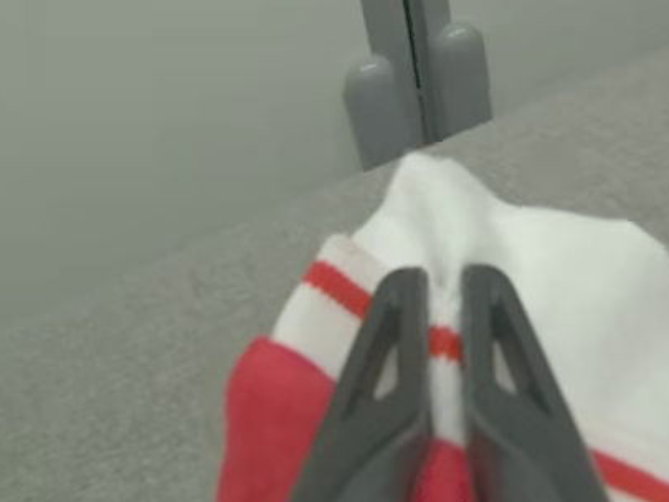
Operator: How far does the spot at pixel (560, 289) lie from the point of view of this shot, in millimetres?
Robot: roughly 114 millimetres
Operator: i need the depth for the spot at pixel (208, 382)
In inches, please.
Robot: roughly 8.8 inches
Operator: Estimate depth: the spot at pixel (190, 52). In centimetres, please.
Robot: roughly 50.5 centimetres
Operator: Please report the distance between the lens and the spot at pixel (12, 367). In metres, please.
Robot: roughly 0.253 metres
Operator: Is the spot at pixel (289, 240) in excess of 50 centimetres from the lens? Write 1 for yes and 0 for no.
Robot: 0
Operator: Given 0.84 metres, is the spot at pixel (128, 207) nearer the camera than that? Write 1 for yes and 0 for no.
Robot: 1
